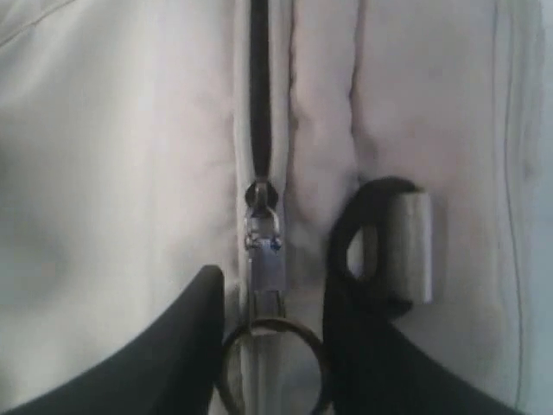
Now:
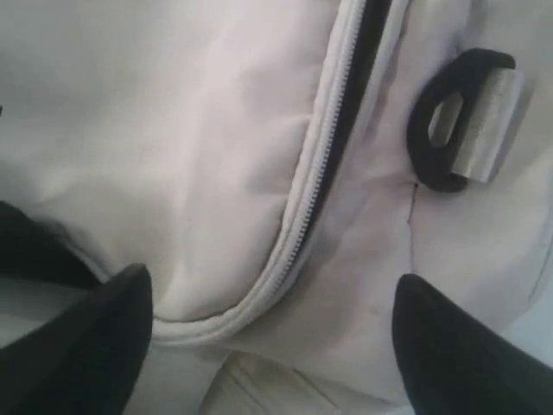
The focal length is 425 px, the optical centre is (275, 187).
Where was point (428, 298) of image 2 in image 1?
on the gripper
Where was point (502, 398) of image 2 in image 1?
on the gripper
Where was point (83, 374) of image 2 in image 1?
on the gripper
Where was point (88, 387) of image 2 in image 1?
on the gripper
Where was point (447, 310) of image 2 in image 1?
on the gripper
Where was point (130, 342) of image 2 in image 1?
on the gripper
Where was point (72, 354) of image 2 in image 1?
on the gripper
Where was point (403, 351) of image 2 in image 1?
on the gripper
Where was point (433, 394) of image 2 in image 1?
on the gripper
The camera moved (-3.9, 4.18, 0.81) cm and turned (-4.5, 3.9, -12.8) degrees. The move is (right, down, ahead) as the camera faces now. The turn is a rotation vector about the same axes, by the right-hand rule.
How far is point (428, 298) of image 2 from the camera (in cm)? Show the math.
Match in image 1: it moves with the camera, so can't triangulate
Depth ≈ 10.1 cm
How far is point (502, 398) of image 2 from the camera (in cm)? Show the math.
Match in image 1: it moves with the camera, so can't triangulate
Depth ≈ 6.8 cm
